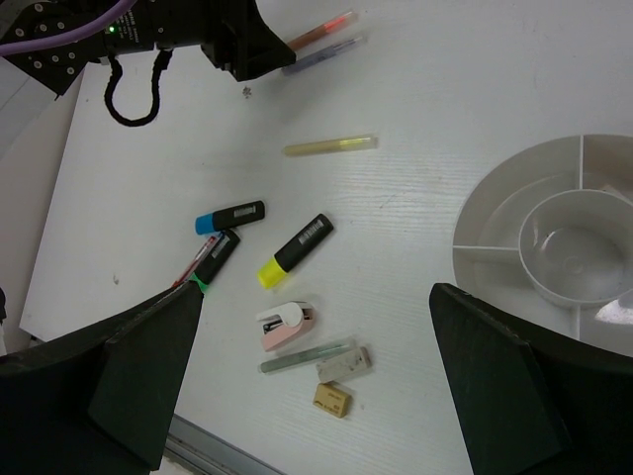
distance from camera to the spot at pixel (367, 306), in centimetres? roughly 38.7 centimetres
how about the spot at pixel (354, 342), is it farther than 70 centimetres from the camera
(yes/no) no
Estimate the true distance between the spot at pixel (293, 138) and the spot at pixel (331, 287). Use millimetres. roughly 191 millimetres
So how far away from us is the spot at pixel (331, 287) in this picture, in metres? roughly 0.411 metres
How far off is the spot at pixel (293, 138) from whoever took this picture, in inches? roughly 18.8 inches
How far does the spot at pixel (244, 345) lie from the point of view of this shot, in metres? roughly 0.457 metres
